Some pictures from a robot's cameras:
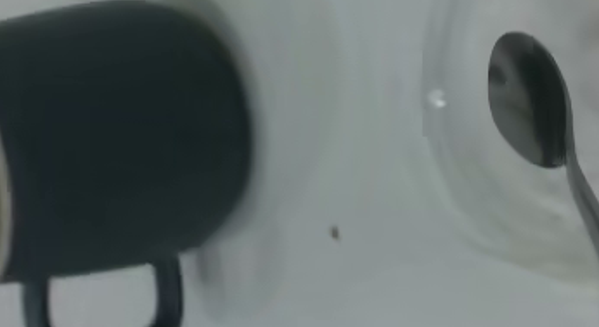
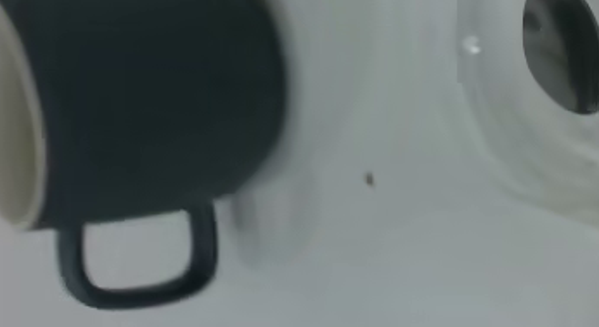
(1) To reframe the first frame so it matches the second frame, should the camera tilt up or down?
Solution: down
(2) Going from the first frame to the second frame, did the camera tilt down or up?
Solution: down
